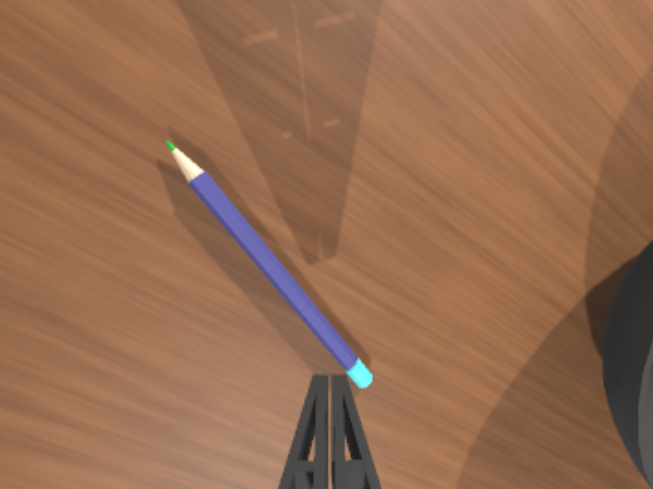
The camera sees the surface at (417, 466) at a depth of 0.176m.
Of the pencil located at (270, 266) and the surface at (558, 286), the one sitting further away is the surface at (558, 286).
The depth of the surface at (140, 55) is 0.126m.
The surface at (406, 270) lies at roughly 0.158m from the camera.
